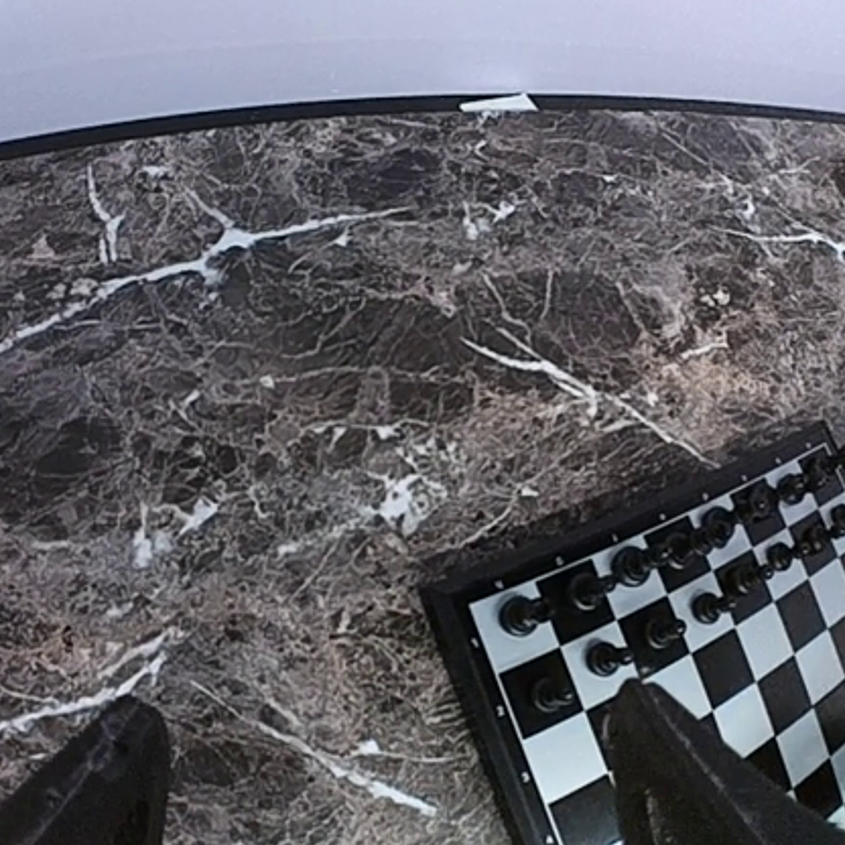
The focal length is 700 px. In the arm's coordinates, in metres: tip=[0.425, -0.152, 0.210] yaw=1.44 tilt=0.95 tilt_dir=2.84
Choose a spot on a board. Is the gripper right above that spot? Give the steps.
Board: at (809, 679)
Going straight down, the gripper lands at: (283, 724)
Error right in the image ≈ 0.267 m
Error up in the image ≈ -0.003 m
Image right, in the arm's axes = (cos(yaw), sin(yaw)) = (cos(1.44), sin(1.44)) = (0.130, 0.991)
Image up, in the arm's axes = (-sin(yaw), cos(yaw)) = (-0.991, 0.130)
Move = error right × image right + error up × image up = 0.267 × (0.130, 0.991) + (-0.003) × (-0.991, 0.130) = (0.038, 0.264) m
Goal = tip + move = (0.425, -0.152) + (0.038, 0.264) = (0.463, 0.112) m
Distance to move = √(0.038² + 0.264²) = 0.267 m
Lined up (within 0.02 m)? 0.267 ≥ 0.02, so no
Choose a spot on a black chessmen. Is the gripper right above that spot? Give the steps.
Black chessmen: at (525, 614)
Going straight down, the gripper lands at: (283, 724)
Error right in the image ≈ 0.099 m
Error up in the image ≈ 0.044 m
Image right, in the arm's axes = (cos(yaw), sin(yaw)) = (cos(1.44), sin(1.44)) = (0.130, 0.991)
Image up, in the arm's axes = (-sin(yaw), cos(yaw)) = (-0.991, 0.130)
Move = error right × image right + error up × image up = 0.099 × (0.130, 0.991) + 0.044 × (-0.991, 0.130) = (-0.031, 0.104) m
Goal = tip + move = (0.425, -0.152) + (-0.031, 0.104) = (0.394, -0.048) m
Distance to move = √((-0.031)² + 0.104²) = 0.109 m
Lined up (within 0.02 m)? 0.109 ≥ 0.02, so no
